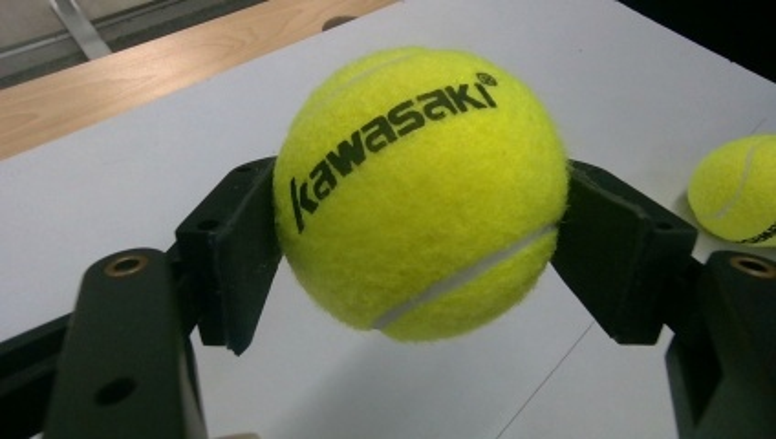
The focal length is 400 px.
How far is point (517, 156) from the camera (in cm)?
6.3
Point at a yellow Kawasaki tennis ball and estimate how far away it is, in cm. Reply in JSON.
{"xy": [421, 172], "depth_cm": 6.0}
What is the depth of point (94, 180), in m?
0.239
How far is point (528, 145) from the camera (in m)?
0.065
